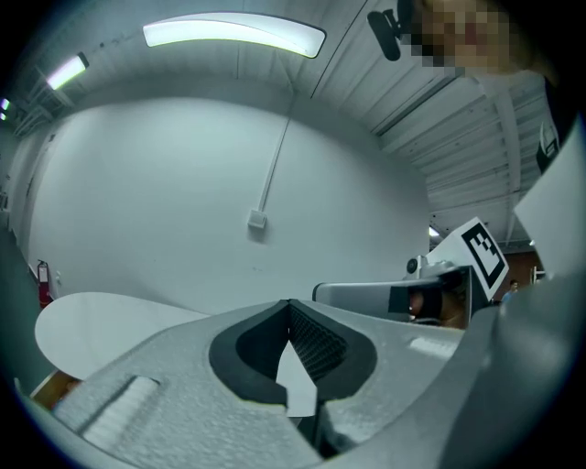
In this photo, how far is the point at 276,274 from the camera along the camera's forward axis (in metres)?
0.778

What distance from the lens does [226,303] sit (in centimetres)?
68.3

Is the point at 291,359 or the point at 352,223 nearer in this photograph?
the point at 291,359

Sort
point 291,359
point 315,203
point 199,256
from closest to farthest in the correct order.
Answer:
1. point 291,359
2. point 199,256
3. point 315,203

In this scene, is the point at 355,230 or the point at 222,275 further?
the point at 355,230

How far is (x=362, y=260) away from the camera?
0.967 metres

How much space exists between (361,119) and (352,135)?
10.77 inches

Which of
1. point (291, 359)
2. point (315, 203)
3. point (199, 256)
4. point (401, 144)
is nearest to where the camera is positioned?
point (291, 359)

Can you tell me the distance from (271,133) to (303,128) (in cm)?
26.9

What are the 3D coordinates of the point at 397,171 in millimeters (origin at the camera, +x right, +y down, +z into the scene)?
(1162, -675, 1238)

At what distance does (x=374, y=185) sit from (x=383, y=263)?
67.8 cm

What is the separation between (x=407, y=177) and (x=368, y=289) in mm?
1906

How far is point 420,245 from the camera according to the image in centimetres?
126.2

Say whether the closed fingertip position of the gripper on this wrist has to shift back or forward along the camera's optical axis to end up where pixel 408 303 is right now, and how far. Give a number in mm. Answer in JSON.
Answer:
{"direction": "back", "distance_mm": 29}

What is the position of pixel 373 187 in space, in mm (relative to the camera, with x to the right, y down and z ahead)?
(702, -397, 1074)

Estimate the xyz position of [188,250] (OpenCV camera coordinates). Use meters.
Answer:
(-0.567, 0.096, 0.653)

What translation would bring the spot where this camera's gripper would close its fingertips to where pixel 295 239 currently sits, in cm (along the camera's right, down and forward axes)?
(1.1, -1.4, 71.7)

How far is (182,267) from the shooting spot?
2.084 feet

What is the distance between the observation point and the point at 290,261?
808 mm

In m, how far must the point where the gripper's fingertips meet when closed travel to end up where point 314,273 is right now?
0.774

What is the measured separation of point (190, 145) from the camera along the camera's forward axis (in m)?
0.695

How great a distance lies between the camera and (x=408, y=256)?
1.170 m

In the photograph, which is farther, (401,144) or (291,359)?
(401,144)

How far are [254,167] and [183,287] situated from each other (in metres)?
0.814

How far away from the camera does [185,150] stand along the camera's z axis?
2.243ft

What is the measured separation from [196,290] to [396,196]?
70.29 inches

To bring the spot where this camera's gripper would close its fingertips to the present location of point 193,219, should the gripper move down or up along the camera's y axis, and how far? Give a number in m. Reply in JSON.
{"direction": "up", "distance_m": 0.129}
